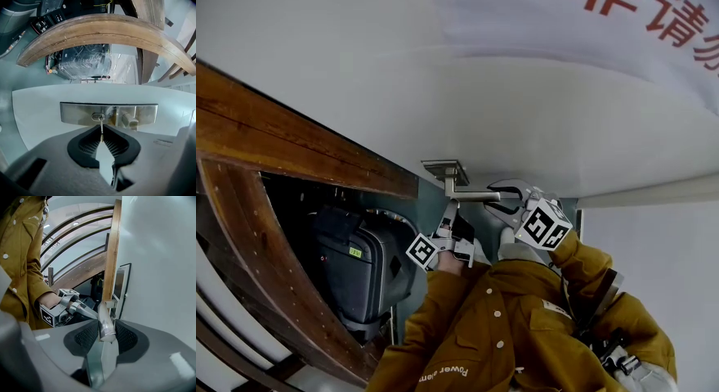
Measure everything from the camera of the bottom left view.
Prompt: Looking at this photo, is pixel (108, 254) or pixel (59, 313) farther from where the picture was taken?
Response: pixel (108, 254)

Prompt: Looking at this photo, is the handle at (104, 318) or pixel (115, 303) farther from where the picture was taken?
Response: pixel (115, 303)

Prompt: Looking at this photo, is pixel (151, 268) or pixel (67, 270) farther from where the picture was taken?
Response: pixel (67, 270)

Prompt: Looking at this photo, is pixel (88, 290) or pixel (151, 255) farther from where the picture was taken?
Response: pixel (88, 290)

